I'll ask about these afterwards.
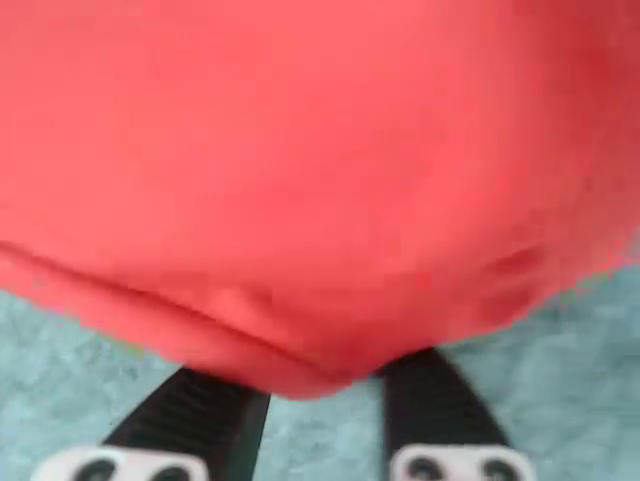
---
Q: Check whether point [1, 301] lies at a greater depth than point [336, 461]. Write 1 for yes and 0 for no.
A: 0
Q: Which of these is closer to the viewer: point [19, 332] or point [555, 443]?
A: point [19, 332]
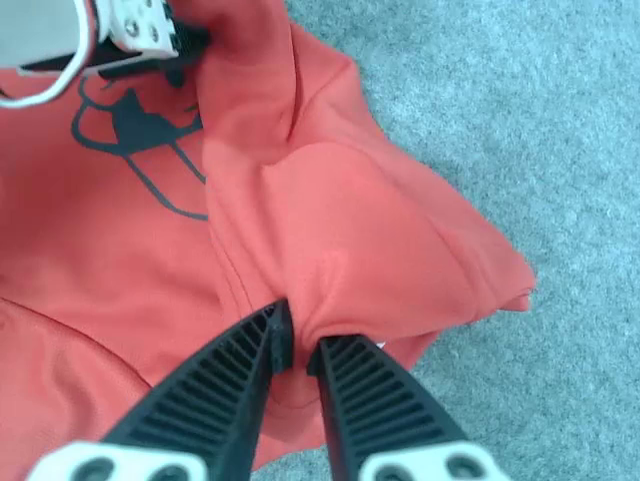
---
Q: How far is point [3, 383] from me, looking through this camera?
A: approximately 177 millimeters
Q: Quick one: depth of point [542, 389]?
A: approximately 243 millimeters
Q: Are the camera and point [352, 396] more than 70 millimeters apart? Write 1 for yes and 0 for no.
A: 1
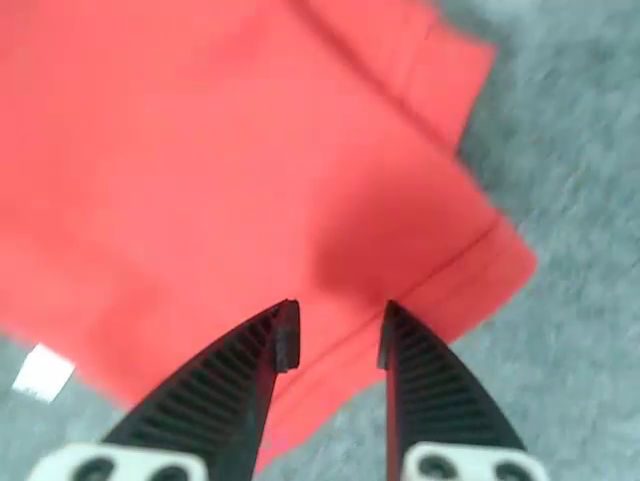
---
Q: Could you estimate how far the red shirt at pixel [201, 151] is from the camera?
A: approximately 152 millimeters
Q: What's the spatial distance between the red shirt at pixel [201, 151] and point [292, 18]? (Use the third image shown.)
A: approximately 51 millimeters
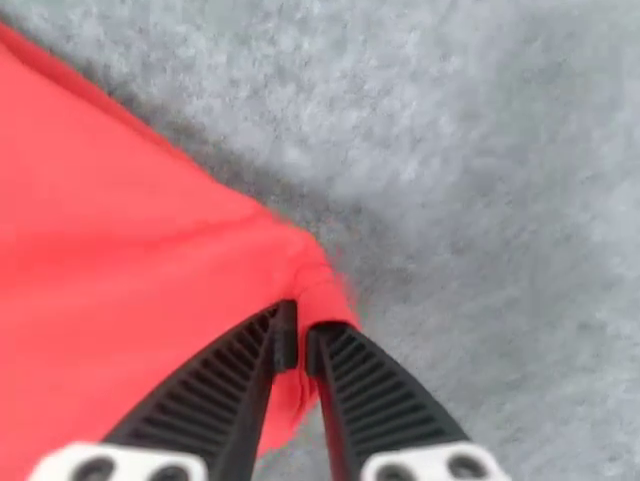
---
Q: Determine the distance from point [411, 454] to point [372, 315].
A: approximately 105 millimeters
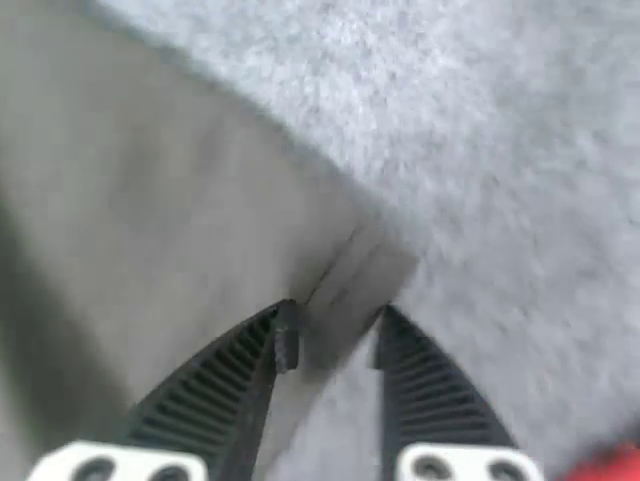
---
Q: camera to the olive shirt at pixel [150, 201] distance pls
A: approximately 133 millimeters
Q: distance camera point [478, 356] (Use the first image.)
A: approximately 128 millimeters
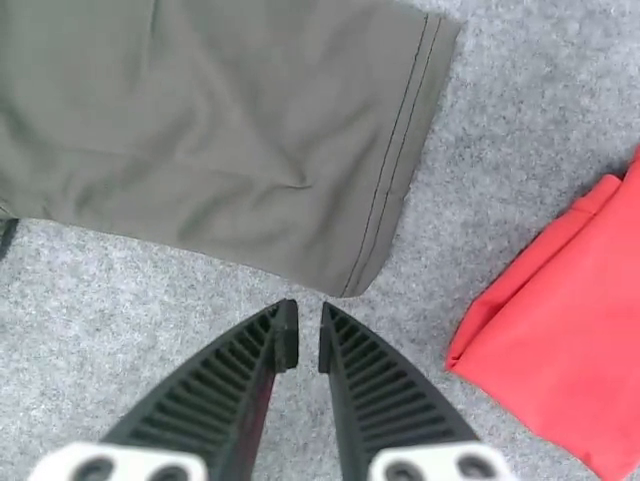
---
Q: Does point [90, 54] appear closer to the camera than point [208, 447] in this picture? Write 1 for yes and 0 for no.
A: 0
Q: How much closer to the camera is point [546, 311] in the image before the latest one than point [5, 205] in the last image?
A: 86 millimeters
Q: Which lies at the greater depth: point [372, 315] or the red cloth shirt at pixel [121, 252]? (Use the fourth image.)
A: point [372, 315]
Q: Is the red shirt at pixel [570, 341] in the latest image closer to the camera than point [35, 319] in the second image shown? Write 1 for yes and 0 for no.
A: 0
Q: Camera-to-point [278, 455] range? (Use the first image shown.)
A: approximately 142 millimeters
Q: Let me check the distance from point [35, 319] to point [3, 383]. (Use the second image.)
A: approximately 27 millimeters
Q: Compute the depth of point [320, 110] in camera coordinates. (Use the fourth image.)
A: approximately 168 millimeters
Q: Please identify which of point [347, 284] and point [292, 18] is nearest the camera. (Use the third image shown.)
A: point [292, 18]
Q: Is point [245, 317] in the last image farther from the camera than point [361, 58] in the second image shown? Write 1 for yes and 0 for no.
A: 1
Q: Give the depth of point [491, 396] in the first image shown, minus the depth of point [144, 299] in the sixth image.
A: -126 millimeters
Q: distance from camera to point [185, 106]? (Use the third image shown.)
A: approximately 147 millimeters
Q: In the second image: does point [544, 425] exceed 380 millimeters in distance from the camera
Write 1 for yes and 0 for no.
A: 0
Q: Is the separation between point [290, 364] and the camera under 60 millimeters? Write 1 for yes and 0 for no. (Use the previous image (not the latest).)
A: 0
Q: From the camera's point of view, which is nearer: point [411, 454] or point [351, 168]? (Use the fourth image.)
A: point [411, 454]
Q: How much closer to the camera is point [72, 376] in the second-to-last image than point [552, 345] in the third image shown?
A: 47 millimeters
